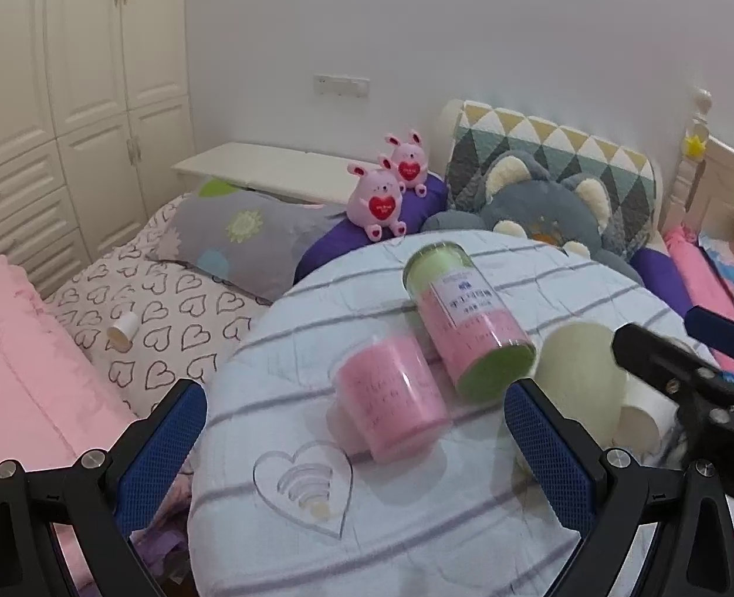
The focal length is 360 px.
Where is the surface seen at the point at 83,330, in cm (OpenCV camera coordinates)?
(-81.6, 10.8, 81.0)

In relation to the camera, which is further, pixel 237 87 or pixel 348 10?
pixel 237 87

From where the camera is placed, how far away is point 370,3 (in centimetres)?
97.2

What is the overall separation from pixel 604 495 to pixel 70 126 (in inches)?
70.70

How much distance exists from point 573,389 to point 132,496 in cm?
23.6

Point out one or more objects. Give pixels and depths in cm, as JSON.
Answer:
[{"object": "bed", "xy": [155, 314], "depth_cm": 89.3}]

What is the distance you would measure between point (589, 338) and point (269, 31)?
1582 mm

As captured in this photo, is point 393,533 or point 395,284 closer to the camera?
point 393,533

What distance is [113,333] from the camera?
77.6 centimetres

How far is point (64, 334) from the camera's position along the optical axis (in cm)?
57.1

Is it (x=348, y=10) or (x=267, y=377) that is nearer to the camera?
(x=267, y=377)

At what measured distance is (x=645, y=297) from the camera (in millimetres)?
384

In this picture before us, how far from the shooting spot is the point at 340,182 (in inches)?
46.87

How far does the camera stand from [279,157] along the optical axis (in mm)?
1390

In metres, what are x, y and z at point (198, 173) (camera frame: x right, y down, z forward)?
(-0.670, -0.492, 1.268)

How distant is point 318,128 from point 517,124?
2.644 feet

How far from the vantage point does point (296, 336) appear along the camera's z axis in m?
0.31

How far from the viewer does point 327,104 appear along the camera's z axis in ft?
4.23
